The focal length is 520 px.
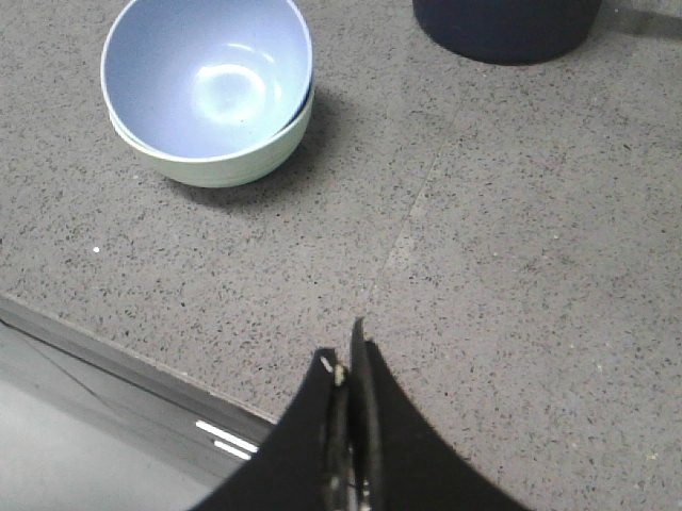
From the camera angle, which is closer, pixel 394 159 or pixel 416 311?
pixel 416 311

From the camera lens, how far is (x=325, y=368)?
0.328 feet

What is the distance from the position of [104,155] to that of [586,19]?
38.4cm

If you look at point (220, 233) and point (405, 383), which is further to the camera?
point (220, 233)

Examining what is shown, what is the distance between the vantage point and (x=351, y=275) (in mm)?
325

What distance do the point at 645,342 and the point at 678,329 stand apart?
0.022m

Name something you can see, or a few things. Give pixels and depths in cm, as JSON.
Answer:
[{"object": "blue bowl", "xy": [214, 80], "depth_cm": 37.7}, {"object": "green bowl", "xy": [229, 164], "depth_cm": 31.4}]

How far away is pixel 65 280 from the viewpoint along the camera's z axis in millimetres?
329

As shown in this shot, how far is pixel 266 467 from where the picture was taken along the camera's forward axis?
0.232 feet

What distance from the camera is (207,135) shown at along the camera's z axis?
1.215 feet

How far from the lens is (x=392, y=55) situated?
0.444 metres

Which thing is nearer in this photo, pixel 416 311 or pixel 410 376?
pixel 410 376

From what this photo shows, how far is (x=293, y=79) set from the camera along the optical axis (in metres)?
0.353

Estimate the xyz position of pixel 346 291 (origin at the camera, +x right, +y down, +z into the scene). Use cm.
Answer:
(0.6, 2.9, 31.9)

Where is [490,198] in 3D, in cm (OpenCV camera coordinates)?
(10.3, -3.0, 35.5)

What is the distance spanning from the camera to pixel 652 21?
1.508 ft

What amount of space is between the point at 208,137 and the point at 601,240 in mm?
270

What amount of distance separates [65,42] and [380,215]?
1.096ft
